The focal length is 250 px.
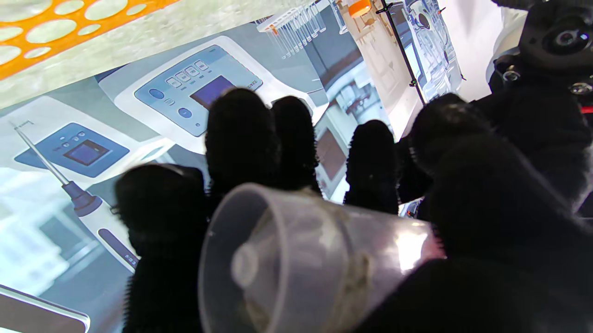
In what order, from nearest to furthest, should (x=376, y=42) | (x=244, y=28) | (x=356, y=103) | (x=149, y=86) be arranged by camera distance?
1. (x=149, y=86)
2. (x=244, y=28)
3. (x=356, y=103)
4. (x=376, y=42)

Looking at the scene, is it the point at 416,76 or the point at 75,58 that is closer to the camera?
the point at 75,58

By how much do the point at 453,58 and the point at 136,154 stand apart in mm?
2822

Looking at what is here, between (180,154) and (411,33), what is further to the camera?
(411,33)

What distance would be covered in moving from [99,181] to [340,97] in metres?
0.940

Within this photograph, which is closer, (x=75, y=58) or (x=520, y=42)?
(x=520, y=42)

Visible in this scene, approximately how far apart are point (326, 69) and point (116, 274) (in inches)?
39.25

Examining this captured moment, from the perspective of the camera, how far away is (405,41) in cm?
150.1

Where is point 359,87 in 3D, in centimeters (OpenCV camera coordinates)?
(31.8, -39.7, 125.2)

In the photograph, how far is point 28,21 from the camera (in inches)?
5.55

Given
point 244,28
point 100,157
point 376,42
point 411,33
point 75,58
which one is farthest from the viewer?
point 411,33

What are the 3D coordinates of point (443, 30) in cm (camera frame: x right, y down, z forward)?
(137.6, -127.1, 232.4)

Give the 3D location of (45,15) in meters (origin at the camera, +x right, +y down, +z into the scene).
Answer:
(-0.145, -0.089, 0.144)

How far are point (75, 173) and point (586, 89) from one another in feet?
2.100

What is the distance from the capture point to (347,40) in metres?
1.224

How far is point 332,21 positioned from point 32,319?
1.323 meters

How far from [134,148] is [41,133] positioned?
140mm

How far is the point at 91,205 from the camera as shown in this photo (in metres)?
0.454

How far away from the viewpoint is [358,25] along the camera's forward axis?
1337mm

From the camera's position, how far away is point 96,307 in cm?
43.6

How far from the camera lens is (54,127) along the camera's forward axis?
0.433 meters

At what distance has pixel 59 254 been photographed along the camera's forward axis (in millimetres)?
414

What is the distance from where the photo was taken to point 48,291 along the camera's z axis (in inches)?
15.66
